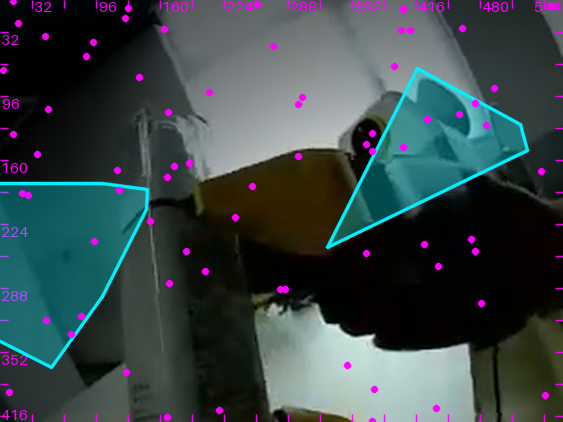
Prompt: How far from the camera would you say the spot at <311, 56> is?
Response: 2.33 m

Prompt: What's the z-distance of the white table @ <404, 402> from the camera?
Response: 0.59 m

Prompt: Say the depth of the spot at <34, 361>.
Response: 2.40 m

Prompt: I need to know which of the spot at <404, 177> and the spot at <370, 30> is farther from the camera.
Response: The spot at <370, 30>

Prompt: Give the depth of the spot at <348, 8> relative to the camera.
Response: 2.18 m

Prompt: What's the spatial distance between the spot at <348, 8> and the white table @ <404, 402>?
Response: 2.23 m

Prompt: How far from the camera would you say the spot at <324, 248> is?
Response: 0.09 m

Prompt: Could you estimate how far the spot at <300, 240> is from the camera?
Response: 0.09 m

